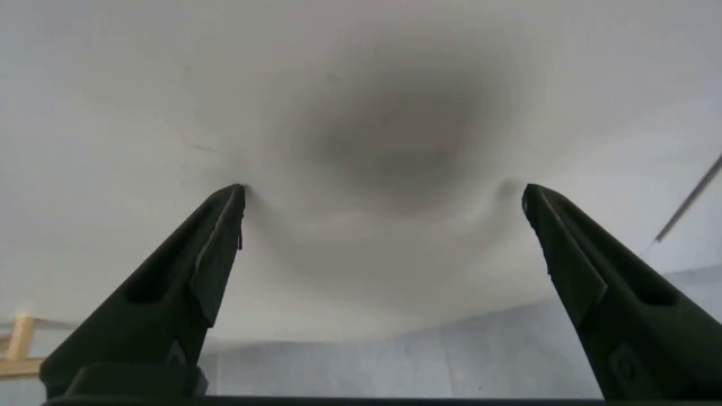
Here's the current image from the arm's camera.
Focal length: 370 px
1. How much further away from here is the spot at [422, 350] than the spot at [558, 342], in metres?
0.11 m
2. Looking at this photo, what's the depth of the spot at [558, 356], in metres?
0.57 m
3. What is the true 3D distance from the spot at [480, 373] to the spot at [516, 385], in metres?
0.06 m
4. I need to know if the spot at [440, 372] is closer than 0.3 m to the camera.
no
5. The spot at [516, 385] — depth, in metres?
0.59 m
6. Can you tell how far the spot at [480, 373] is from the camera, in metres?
0.62 m
